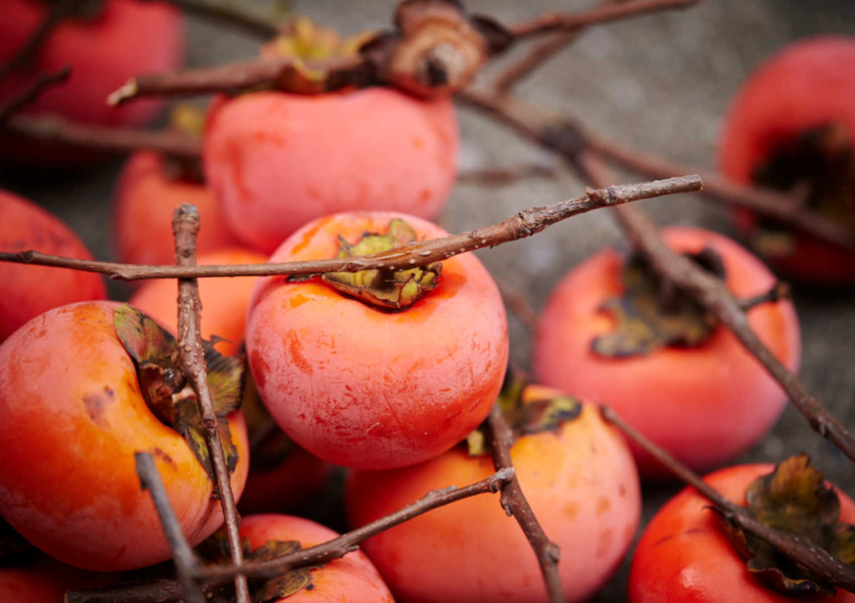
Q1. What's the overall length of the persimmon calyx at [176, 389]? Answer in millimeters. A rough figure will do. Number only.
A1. 45

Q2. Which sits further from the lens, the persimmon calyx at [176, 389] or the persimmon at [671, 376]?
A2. persimmon

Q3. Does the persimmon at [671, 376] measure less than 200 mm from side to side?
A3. Yes.

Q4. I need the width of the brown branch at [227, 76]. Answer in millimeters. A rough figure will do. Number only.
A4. 8

